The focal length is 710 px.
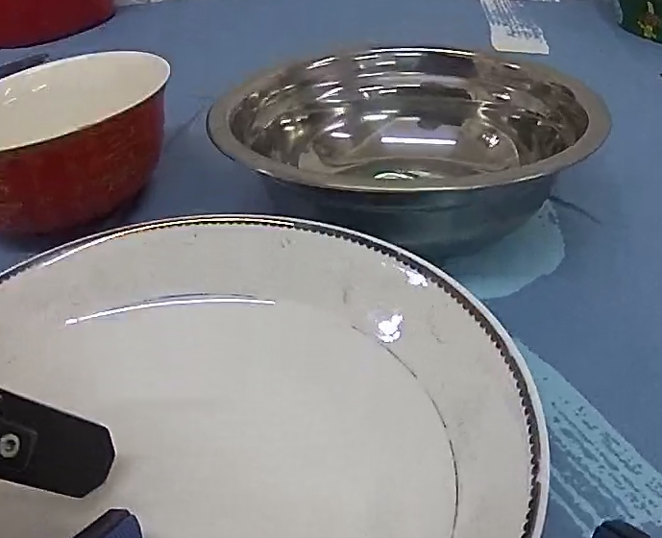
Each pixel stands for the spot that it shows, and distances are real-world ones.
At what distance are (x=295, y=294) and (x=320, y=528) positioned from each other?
0.077 metres

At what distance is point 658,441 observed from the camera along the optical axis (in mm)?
178

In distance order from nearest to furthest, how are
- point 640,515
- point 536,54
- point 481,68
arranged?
point 640,515 < point 481,68 < point 536,54

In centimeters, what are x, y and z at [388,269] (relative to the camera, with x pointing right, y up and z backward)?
(1.6, 0.0, -20.1)

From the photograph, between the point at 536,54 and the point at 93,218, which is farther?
the point at 536,54

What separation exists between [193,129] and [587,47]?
290 millimetres

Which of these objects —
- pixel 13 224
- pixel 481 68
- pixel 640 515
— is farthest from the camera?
pixel 481 68

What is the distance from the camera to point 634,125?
14.10 inches

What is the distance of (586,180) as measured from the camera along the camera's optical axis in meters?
0.304

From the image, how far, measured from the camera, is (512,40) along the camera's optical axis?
49.1 cm

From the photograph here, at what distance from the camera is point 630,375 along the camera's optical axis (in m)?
0.200

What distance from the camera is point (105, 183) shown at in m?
0.269

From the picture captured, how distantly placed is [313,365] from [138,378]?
51 mm

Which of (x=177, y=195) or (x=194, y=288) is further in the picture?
(x=177, y=195)

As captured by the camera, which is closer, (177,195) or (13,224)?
(13,224)

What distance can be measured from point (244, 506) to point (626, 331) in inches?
5.23

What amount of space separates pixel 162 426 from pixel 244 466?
0.028 m

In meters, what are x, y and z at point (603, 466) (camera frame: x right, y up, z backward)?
(0.071, -0.051, -0.173)

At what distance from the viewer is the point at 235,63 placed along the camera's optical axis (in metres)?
0.475

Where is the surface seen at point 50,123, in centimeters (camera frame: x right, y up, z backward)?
(-13.6, 7.3, -32.6)

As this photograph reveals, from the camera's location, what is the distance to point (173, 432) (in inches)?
7.32

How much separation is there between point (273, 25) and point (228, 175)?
0.280 m

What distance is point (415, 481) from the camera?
16.2cm
